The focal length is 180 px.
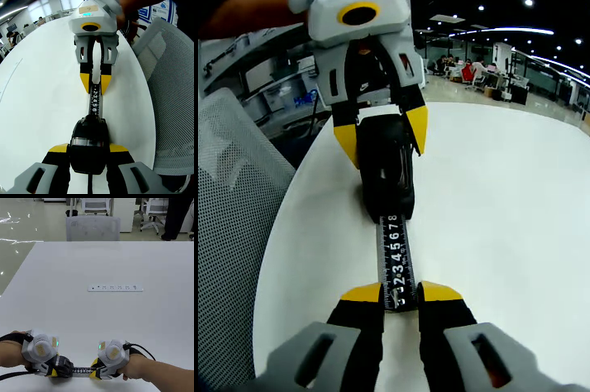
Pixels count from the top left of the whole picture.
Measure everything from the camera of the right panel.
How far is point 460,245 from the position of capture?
0.472 feet

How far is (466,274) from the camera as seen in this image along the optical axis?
12.4cm

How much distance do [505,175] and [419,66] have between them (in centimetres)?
18.1

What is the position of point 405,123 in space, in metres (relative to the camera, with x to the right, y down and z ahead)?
(0.010, -0.067, 0.151)

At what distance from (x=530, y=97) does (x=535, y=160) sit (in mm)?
6072

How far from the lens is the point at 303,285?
0.126m

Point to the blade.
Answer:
(396, 254)

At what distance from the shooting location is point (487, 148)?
0.260 metres

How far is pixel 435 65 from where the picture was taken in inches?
175.54

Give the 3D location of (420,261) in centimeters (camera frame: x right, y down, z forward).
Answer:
(2.1, 5.5, 13.7)

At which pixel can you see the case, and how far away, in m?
(387,173), 0.137 m

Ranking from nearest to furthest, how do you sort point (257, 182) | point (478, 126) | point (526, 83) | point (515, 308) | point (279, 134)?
point (515, 308)
point (257, 182)
point (478, 126)
point (279, 134)
point (526, 83)

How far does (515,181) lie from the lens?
0.198 metres

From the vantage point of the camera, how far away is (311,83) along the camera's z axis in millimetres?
898

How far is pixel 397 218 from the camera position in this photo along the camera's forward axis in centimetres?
15.8

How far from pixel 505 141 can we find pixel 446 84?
491.2 cm

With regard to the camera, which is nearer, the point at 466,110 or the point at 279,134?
the point at 466,110

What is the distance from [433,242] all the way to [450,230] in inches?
0.86

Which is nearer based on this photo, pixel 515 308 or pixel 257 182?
pixel 515 308
